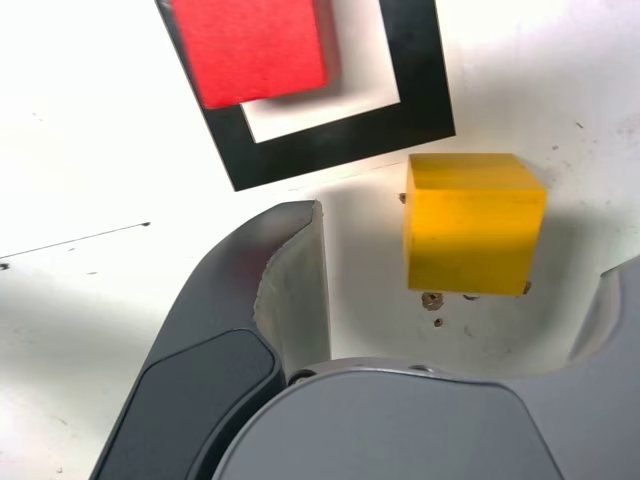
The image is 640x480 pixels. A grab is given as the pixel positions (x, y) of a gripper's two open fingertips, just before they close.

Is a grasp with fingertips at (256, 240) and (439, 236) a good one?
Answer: No

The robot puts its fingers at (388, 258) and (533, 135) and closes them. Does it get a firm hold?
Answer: Yes

